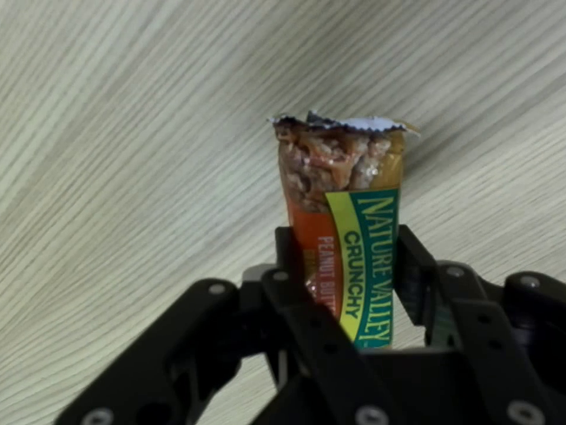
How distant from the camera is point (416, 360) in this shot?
0.318 ft

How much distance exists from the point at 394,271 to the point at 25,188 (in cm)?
19.5

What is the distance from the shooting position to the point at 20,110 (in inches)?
8.22

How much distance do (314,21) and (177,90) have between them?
0.224ft

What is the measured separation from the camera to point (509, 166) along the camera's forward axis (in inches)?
7.90

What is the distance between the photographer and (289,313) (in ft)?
0.338

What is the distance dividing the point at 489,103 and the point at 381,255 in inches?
3.52

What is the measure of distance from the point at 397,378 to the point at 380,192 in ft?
0.222

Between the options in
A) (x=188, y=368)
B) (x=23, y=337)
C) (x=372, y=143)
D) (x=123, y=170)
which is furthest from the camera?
(x=23, y=337)

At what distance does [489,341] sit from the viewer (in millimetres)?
94

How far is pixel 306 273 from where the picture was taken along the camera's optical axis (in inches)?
6.08

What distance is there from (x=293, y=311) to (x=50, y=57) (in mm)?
174

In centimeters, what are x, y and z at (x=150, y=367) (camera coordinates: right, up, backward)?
(-2.8, -3.3, -9.0)

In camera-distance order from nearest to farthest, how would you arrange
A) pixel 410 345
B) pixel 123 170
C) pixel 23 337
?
pixel 123 170 < pixel 410 345 < pixel 23 337

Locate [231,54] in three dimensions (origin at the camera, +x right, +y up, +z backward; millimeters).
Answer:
(-23, 70, -190)

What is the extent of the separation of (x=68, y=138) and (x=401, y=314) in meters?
0.196

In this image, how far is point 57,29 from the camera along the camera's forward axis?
0.191 metres

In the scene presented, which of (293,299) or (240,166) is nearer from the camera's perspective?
(293,299)

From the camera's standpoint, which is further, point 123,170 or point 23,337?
point 23,337

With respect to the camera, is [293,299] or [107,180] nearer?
[293,299]

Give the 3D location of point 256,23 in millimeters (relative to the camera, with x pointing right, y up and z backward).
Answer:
(-12, 81, -184)

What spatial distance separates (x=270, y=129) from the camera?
203 millimetres

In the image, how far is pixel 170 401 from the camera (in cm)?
8.3
